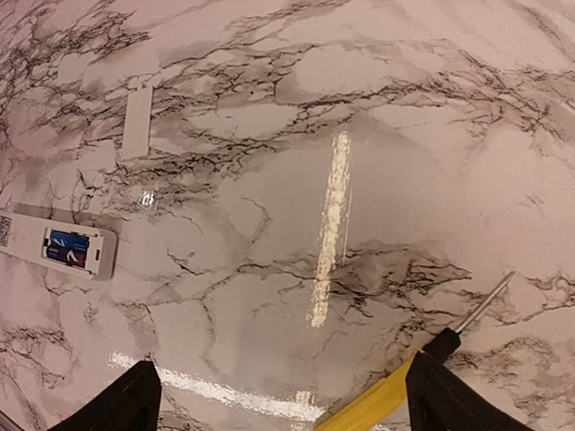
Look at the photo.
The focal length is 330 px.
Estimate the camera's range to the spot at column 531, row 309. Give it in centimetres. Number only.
15.3
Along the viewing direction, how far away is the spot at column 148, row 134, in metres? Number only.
0.218
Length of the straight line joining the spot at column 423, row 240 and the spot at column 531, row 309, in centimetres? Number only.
8.4
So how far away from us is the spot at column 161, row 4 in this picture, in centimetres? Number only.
25.3
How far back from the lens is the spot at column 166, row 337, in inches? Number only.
7.4
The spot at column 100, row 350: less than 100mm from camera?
No.
